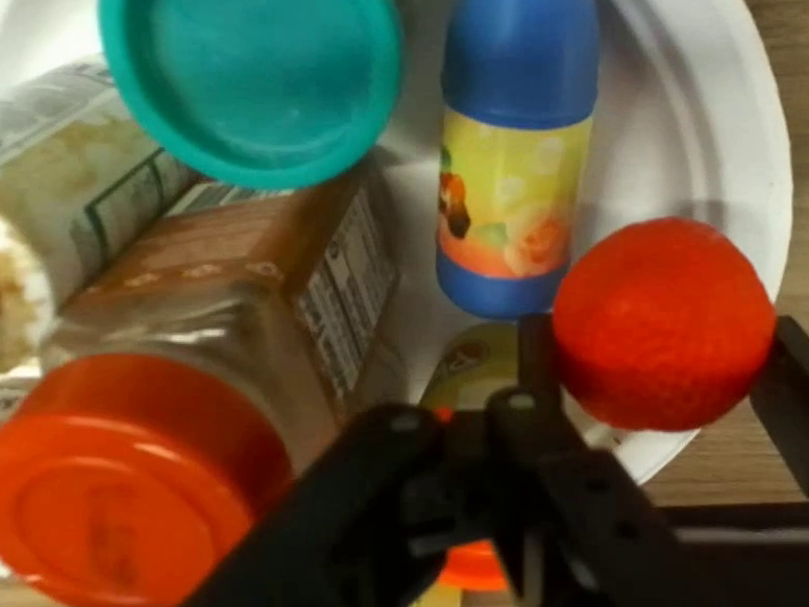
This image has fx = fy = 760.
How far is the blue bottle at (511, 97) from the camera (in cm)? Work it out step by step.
Real size ≈ 3.1 cm
Edges: (443, 94), (596, 102)
Size in pixels = √((596 − 443)² + (102 − 94)²) = 153 px
Depth = focal length × real size ÷ size in pixels = 760 × 3.1 ÷ 153 = 15.4 cm
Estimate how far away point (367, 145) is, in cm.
13.7
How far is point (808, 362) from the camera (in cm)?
14.3
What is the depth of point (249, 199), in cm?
16.2
